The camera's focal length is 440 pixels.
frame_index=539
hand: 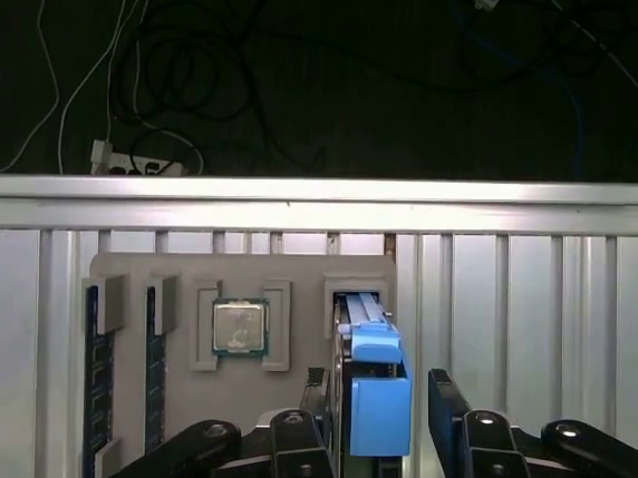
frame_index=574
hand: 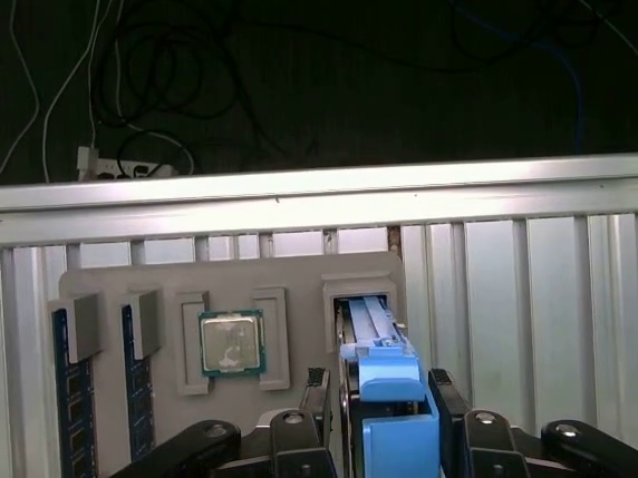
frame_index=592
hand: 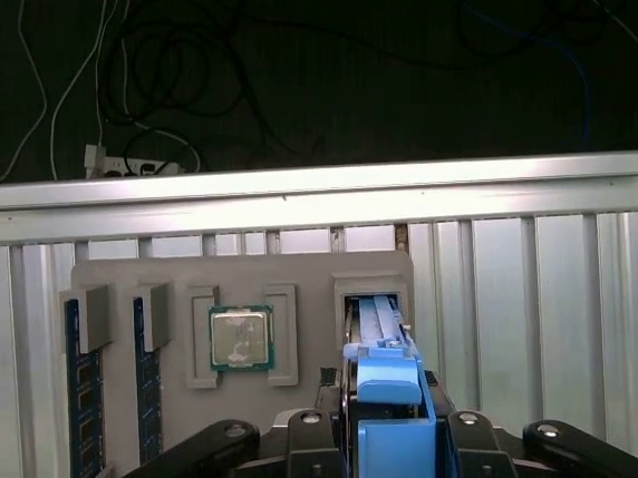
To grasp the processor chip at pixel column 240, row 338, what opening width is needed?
3.6cm.
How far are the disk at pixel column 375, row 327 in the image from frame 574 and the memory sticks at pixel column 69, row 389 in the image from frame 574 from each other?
18.9cm.
